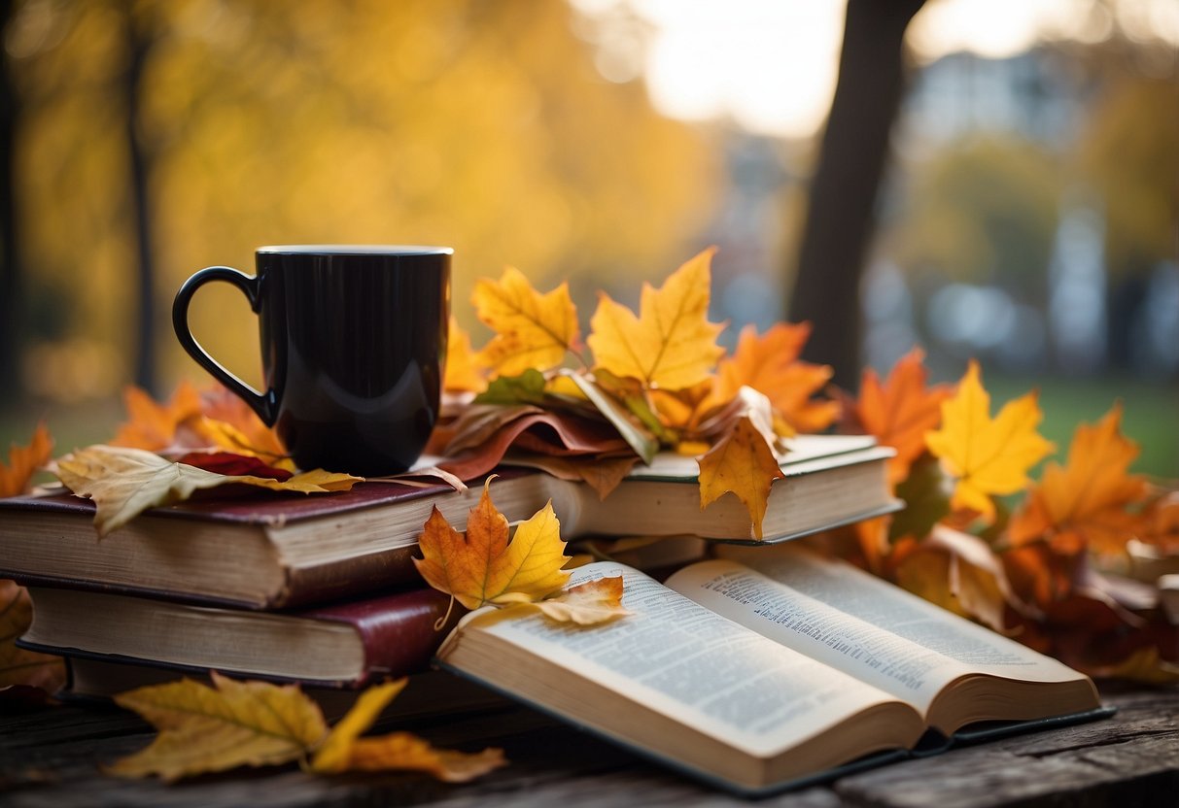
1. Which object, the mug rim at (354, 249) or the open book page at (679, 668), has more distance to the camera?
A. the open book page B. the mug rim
B
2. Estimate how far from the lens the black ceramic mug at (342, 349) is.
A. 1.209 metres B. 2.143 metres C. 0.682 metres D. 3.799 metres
C
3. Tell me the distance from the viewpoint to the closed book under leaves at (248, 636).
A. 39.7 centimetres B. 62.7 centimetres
B
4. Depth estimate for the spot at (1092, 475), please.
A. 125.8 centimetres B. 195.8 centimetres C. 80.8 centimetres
C
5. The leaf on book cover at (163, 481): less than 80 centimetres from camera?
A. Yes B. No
A
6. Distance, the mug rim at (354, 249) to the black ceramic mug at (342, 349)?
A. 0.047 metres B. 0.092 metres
A
